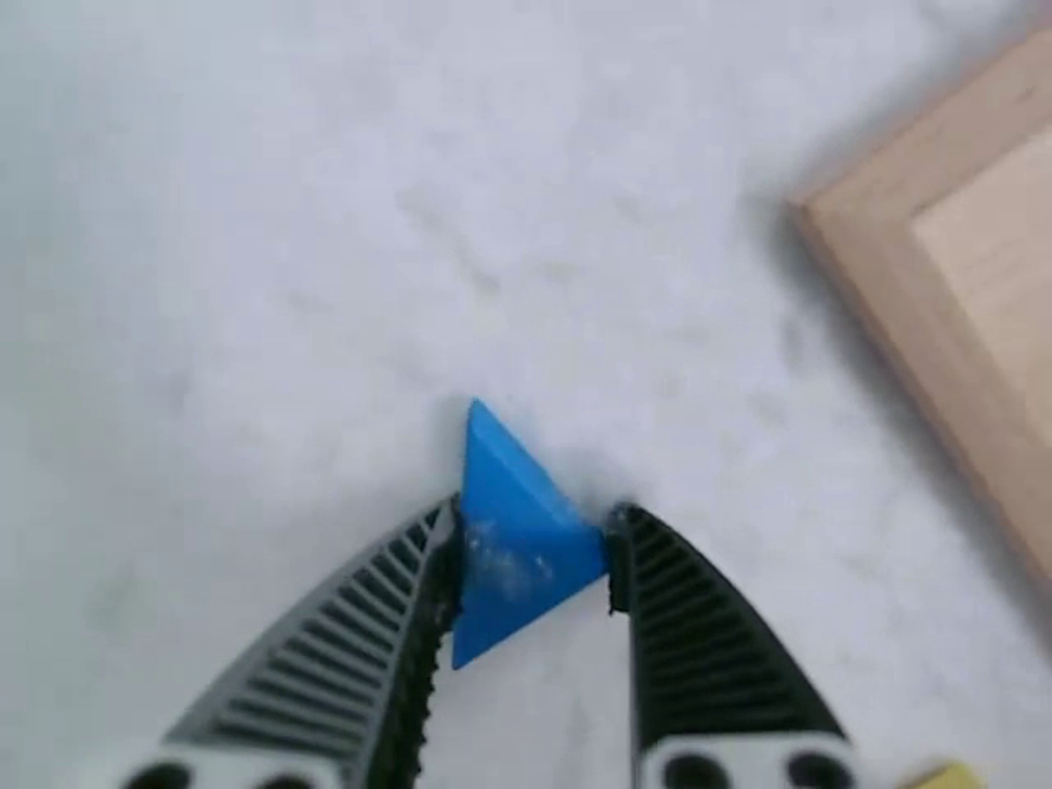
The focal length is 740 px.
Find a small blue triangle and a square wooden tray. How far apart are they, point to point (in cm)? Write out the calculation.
Small blue triangle: pixel (493, 492), depth ≈ 11.1 cm
Square wooden tray: pixel (921, 263), depth ≈ 10.2 cm
Offset in the image plane ≈ 6.8 cm
Depth offset = 11.1 − 10.2 = 0.9 cm
Distance = √(offset in the image plane² + depth offset²) = √(6.8² + 0.9²) = 6.9 cm
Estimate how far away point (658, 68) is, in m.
0.097
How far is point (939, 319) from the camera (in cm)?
10.5
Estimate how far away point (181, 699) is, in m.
0.139
